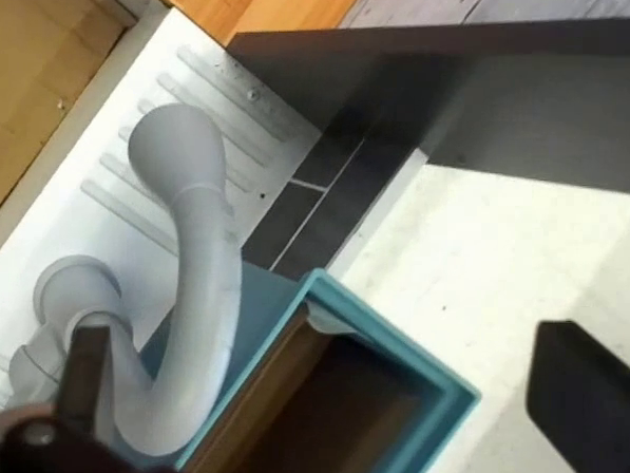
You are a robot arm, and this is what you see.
Find the distance between the point at (473, 282) and the camera. Measure in inches. Round it. 27
Estimate the camera's range to the point at (152, 277). Measure in inches. Round it. 17
Relative to the camera, is the point at (581, 371) nearer than the point at (285, 184)? Answer yes or no. yes
Taking 30 in as the threshold, is the point at (8, 275) beyond it from the camera? Answer yes or no. no
